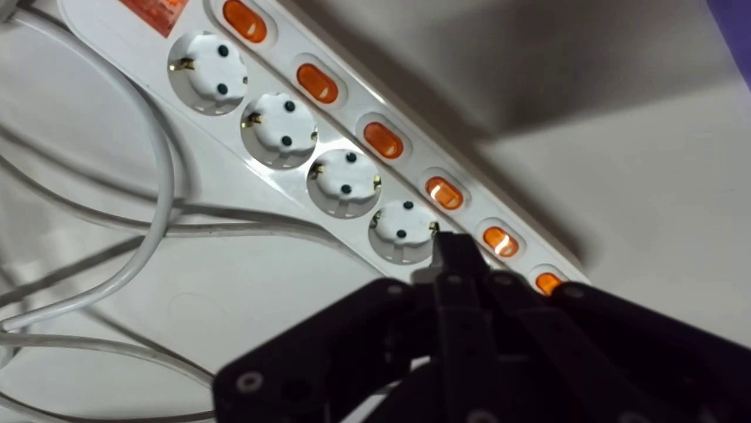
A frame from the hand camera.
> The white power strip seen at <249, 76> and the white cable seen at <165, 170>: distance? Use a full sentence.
The real-world distance between the white power strip seen at <249, 76> and the white cable seen at <165, 170> is approximately 0.090 metres.
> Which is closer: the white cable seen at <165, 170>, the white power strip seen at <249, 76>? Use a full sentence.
Of the two, the white cable seen at <165, 170> and the white power strip seen at <249, 76>, the one nearest the camera is the white power strip.
